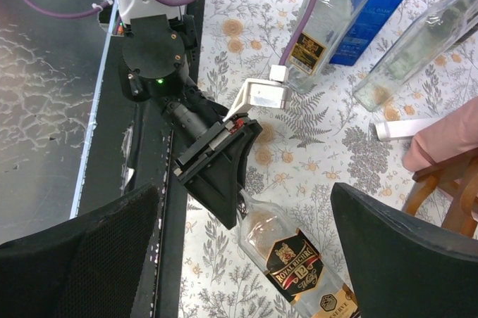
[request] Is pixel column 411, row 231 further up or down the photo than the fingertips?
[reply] Pixel column 411, row 231 is further down in the photo.
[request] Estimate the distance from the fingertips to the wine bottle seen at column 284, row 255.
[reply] Distance is 8.4 in.
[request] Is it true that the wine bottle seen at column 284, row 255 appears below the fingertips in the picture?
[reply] Yes.
